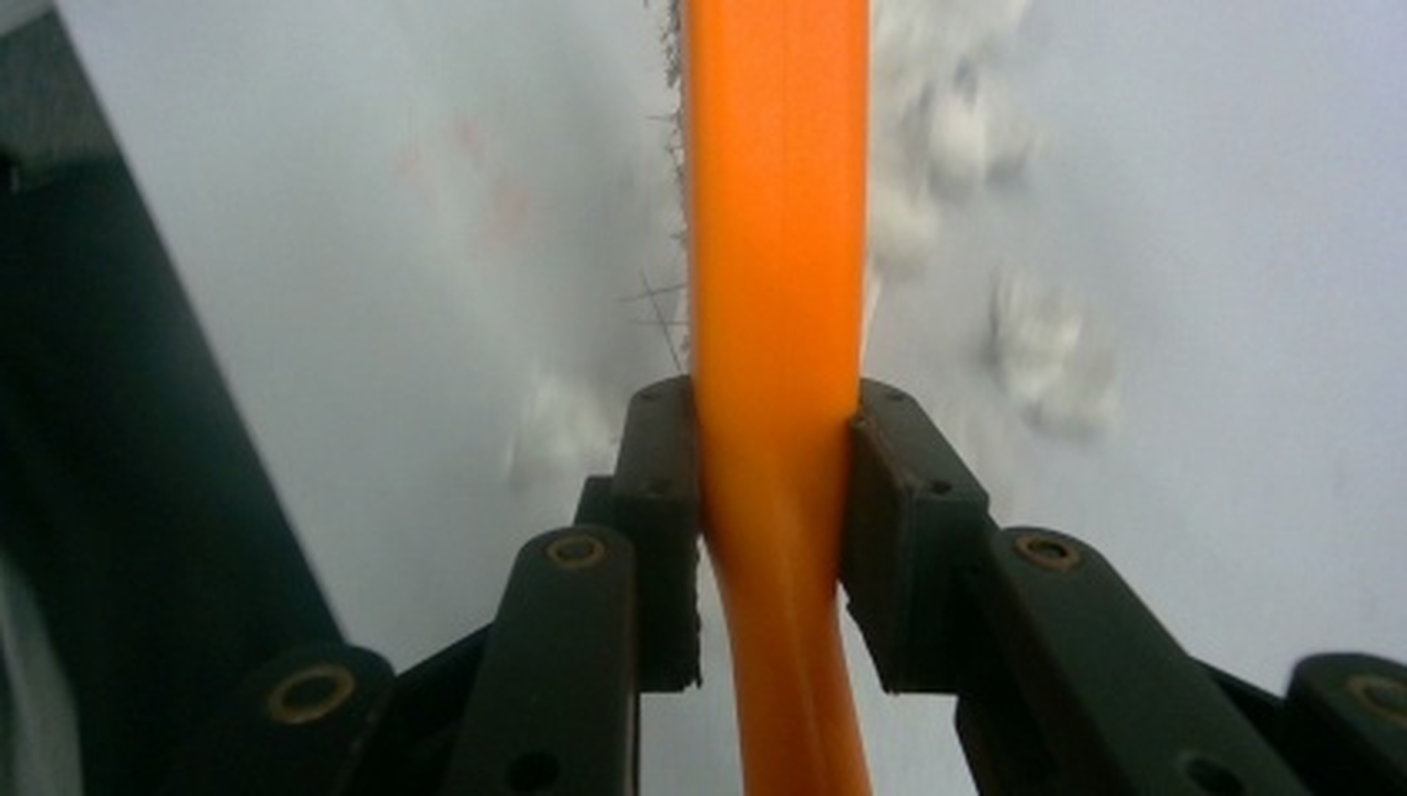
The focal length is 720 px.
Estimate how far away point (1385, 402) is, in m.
0.215
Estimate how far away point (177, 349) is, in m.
0.268
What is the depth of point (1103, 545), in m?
0.214
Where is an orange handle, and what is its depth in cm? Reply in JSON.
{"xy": [774, 51], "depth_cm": 8.0}
